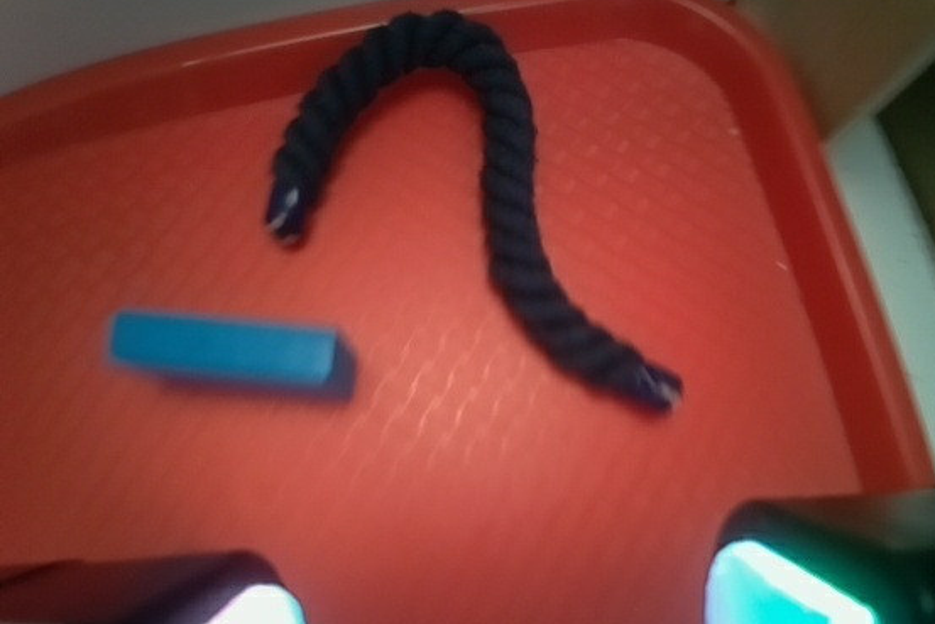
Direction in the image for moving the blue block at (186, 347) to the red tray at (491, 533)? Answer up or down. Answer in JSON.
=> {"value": "down"}
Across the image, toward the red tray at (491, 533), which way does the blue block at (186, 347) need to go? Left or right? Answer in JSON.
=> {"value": "right"}
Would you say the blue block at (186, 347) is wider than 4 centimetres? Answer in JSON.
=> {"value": false}
